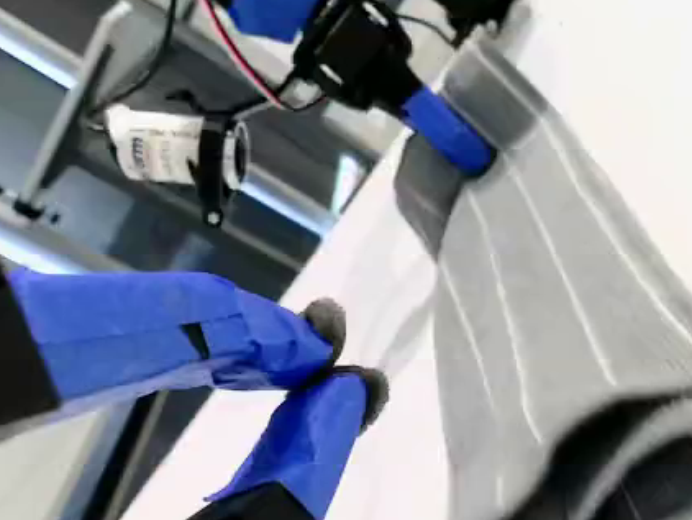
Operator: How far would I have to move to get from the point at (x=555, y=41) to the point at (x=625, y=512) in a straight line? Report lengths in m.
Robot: 0.348 meters.
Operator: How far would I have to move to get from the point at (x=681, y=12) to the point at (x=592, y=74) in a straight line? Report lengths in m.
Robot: 0.058 meters.
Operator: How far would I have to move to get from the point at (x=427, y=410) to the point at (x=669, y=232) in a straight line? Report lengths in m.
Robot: 0.146 meters.
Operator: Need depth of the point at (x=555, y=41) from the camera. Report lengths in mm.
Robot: 469 millimeters.
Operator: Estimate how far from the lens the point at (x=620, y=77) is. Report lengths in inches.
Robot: 14.0 inches.
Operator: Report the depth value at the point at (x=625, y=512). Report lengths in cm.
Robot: 19.6 centimeters.
